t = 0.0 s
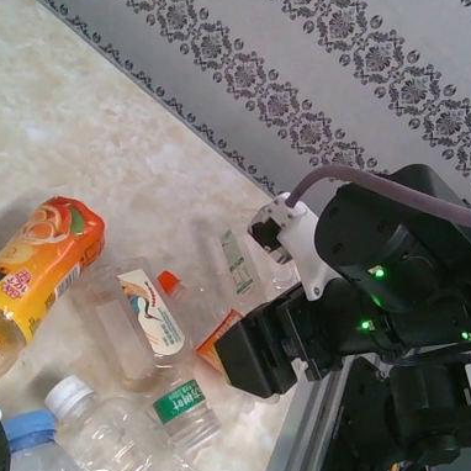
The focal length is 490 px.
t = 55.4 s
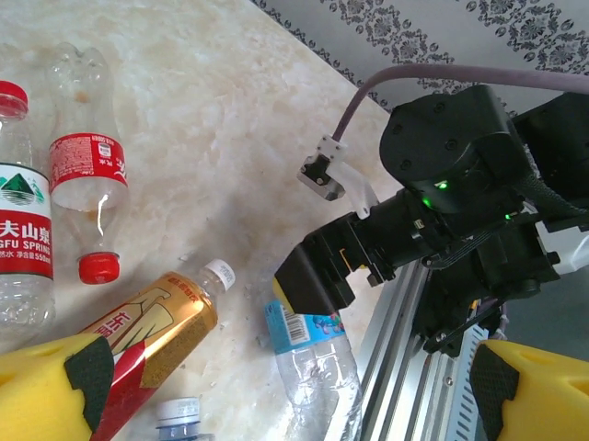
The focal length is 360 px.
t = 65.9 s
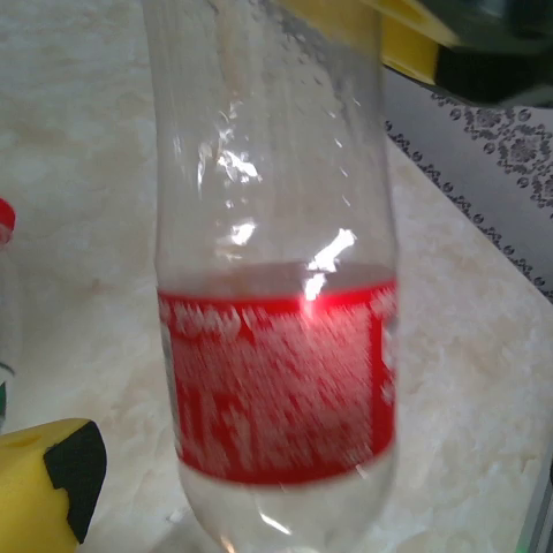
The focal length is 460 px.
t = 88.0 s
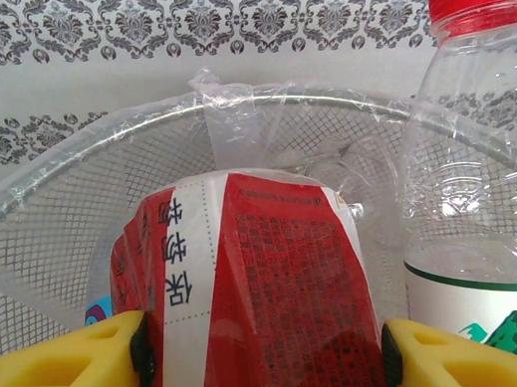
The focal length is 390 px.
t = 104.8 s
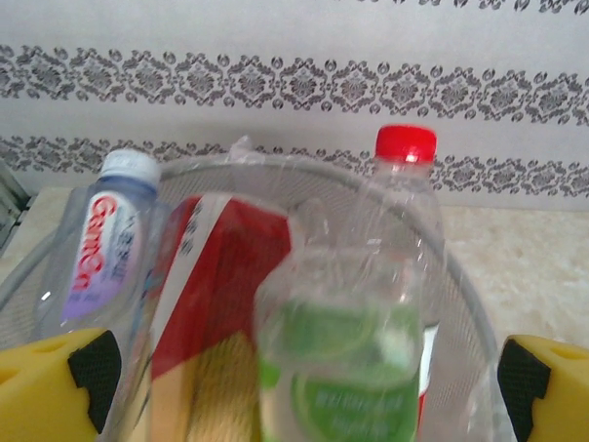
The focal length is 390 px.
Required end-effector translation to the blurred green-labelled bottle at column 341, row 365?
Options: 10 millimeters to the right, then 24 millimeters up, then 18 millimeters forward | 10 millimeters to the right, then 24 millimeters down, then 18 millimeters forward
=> 10 millimeters to the right, then 24 millimeters down, then 18 millimeters forward
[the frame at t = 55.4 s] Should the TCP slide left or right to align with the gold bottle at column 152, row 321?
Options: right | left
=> left
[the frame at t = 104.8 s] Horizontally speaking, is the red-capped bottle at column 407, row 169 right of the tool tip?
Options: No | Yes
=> Yes
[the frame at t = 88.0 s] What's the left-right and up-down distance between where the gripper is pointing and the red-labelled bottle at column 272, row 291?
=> 1 millimeter to the right, then 17 millimeters up
